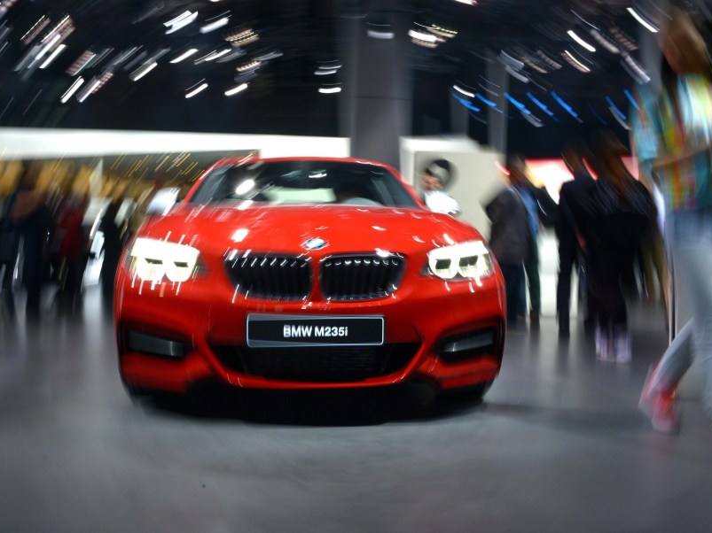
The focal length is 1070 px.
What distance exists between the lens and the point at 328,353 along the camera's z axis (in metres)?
4.77

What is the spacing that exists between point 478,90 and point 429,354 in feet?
117

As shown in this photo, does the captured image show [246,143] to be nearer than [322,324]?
No

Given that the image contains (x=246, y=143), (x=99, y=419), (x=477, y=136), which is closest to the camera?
(x=99, y=419)

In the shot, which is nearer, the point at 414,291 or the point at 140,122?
the point at 414,291

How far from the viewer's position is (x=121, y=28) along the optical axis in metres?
24.4

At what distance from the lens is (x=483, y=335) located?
201 inches

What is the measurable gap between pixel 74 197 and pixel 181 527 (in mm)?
10406

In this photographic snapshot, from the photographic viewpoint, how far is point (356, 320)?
473 centimetres

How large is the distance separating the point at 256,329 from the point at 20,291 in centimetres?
1123

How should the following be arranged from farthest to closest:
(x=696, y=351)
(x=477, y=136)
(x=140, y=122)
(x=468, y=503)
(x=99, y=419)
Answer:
1. (x=477, y=136)
2. (x=140, y=122)
3. (x=99, y=419)
4. (x=696, y=351)
5. (x=468, y=503)

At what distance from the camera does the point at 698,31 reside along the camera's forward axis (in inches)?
167

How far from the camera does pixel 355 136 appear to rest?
16.4 metres

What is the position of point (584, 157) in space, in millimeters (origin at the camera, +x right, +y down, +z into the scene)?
(1817, -870, 8482)

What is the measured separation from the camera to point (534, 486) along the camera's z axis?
12.5 feet

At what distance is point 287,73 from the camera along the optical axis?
35378 mm

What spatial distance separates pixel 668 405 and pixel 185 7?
19.7m

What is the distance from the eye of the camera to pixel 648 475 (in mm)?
4014

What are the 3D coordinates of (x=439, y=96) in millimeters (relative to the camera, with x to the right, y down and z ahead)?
(3242, -6605, 41558)

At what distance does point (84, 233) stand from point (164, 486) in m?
10.0

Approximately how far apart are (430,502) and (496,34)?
24466mm

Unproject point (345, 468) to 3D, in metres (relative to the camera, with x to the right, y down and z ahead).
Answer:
(-0.04, 0.77, 4.08)

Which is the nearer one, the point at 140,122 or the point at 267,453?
the point at 267,453
